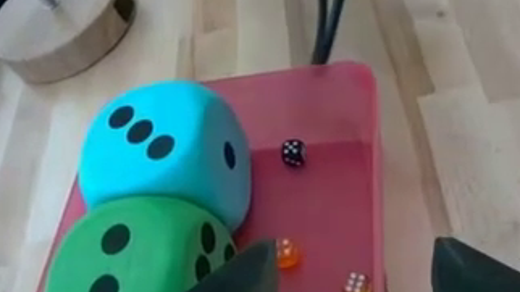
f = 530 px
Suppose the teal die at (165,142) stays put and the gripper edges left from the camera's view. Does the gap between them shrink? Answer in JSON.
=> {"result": "yes"}
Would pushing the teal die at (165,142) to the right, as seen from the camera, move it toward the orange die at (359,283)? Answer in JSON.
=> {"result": "yes"}
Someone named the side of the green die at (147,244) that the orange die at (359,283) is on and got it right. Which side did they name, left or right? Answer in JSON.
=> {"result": "right"}
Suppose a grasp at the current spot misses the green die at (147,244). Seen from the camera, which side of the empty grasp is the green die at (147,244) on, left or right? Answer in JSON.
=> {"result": "left"}
